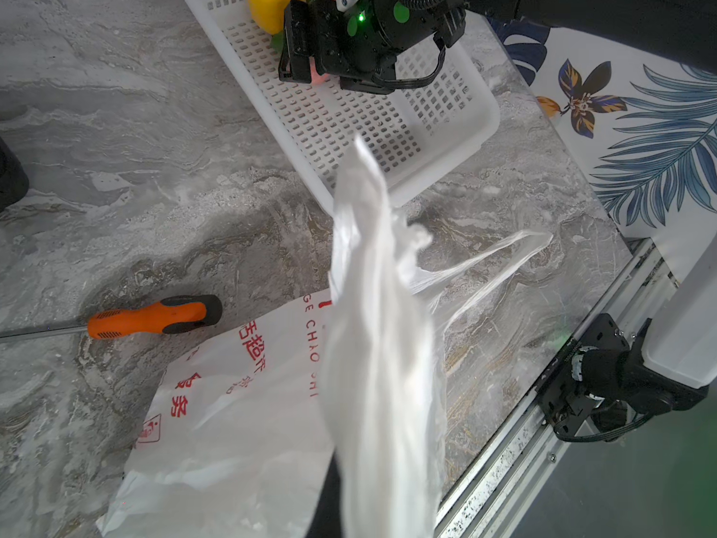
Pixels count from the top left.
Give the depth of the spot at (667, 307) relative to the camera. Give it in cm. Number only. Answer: 33.8
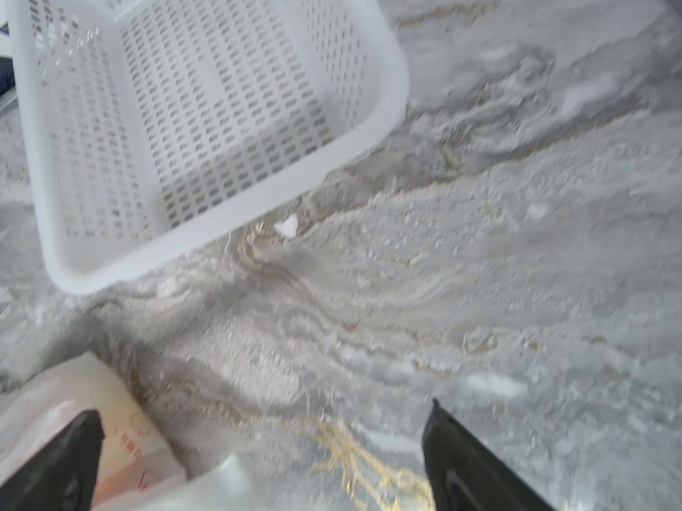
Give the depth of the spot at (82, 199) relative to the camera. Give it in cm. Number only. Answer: 24.6
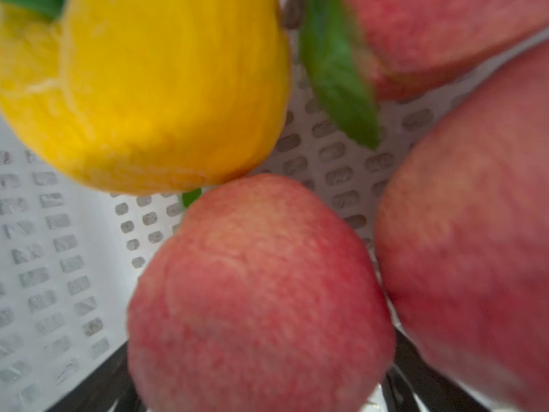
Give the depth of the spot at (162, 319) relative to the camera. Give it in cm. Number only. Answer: 5.8
